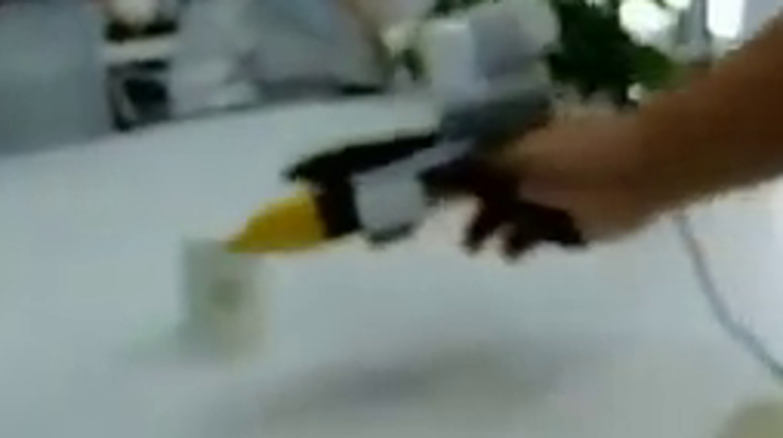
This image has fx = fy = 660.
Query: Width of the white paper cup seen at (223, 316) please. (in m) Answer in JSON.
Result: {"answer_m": 0.053}
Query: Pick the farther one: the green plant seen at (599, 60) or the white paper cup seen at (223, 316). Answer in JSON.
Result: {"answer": "green plant"}
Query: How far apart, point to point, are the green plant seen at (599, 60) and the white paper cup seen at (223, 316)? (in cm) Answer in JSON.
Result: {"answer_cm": 57.3}
